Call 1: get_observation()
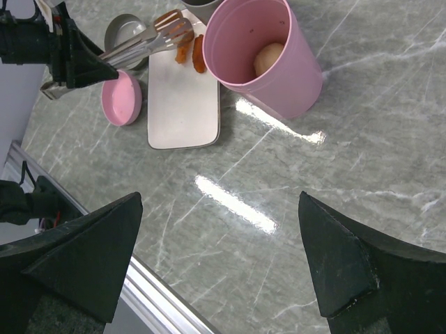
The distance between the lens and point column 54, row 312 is 8 centimeters.
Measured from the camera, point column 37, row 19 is 36 centimeters away.
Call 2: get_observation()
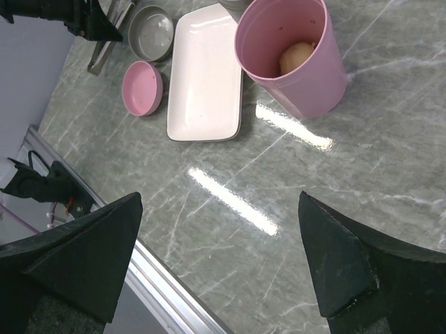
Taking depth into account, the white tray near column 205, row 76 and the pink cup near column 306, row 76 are 26 centimeters apart.
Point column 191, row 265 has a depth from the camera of 49 centimeters.
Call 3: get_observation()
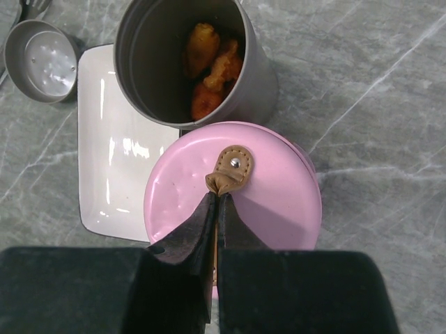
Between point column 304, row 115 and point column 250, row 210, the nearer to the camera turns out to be point column 250, row 210.
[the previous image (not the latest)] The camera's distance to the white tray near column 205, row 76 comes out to 51 centimeters.
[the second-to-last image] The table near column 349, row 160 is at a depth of 39 centimeters.
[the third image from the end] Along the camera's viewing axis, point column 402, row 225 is 34 centimeters out.
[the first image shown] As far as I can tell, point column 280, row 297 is 40 centimeters from the camera.
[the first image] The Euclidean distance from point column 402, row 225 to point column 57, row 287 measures 37 centimeters.
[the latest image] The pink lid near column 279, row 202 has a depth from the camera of 15 centimeters.
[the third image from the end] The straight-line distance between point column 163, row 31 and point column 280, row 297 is 45 centimeters.
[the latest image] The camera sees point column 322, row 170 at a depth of 31 centimeters.
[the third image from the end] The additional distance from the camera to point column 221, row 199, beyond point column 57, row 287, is 38 centimeters.
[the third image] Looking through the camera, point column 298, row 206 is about 15 centimeters away.
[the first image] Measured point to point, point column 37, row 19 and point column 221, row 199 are 37 centimeters apart.
